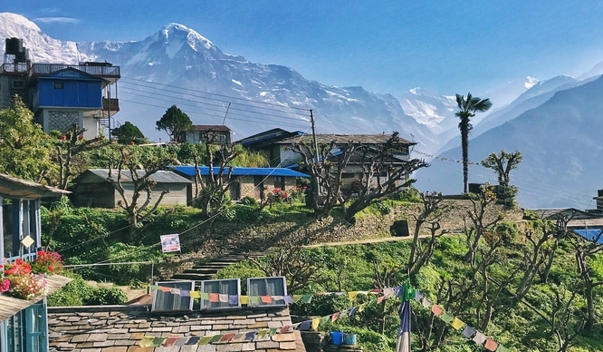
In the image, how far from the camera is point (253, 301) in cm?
2082

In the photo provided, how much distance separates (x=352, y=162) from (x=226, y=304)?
102 ft

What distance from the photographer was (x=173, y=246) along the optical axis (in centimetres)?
2782

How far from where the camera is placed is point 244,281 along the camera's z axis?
22434mm

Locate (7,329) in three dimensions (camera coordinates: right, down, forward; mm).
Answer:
(-6271, 3281, 13876)

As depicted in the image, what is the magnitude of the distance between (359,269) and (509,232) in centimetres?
1349

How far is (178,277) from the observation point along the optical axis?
32.8m

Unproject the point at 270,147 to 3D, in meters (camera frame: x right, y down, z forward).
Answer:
(-2.99, -2.73, 62.09)

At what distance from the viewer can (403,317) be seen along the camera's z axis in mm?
14609

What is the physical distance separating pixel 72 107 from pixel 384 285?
3302 cm

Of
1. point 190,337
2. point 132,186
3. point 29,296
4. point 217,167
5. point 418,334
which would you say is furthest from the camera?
point 217,167

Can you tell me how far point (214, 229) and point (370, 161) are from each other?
14461 millimetres

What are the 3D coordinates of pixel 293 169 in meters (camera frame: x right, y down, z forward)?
(-0.67, -0.59, 57.11)

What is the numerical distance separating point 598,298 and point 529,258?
460 centimetres

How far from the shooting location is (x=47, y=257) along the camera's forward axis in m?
16.5

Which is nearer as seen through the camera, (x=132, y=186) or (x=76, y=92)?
(x=132, y=186)

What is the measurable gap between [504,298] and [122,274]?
1966 centimetres

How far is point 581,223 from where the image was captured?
2429 inches

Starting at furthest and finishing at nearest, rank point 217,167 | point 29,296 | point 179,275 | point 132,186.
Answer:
point 217,167 → point 132,186 → point 179,275 → point 29,296

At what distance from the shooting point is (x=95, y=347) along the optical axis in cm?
1760

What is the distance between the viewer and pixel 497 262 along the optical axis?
38157 mm

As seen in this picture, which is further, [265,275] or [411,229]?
[411,229]

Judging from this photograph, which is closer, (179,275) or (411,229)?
(179,275)
